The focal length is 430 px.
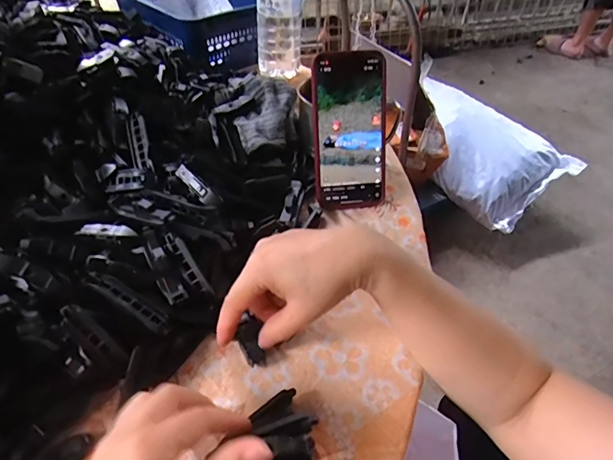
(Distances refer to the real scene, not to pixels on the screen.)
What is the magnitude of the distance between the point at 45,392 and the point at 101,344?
45mm

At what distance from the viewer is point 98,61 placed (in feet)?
1.380

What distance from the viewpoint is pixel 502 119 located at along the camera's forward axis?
1.386 metres

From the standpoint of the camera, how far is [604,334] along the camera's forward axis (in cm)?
129.2

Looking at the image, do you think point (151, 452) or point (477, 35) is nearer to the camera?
point (151, 452)

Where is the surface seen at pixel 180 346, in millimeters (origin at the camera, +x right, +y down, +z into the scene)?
(-99, 91, 337)

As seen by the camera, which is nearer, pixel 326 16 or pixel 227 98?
pixel 227 98

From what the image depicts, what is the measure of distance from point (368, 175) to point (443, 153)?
34.67 inches

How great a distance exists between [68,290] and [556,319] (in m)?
1.402

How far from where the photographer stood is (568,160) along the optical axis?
141.6cm

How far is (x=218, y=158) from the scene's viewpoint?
1.501 feet

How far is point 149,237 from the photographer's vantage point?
0.368 metres

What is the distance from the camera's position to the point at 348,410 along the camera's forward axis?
0.323m

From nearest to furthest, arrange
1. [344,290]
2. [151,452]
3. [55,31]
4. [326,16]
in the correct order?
1. [151,452]
2. [344,290]
3. [55,31]
4. [326,16]

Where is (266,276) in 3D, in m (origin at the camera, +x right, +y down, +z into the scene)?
(-0.029, 0.034, 0.309)

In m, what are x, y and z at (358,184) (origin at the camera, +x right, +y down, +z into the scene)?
(0.058, -0.051, 0.480)

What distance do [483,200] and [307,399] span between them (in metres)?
1.246

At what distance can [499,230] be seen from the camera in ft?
4.658

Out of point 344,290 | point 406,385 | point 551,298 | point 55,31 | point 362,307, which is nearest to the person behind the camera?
point 344,290

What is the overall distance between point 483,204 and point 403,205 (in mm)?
1030

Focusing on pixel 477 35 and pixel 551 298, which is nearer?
pixel 551 298

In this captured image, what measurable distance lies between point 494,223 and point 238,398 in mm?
1294

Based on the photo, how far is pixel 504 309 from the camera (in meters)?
1.359
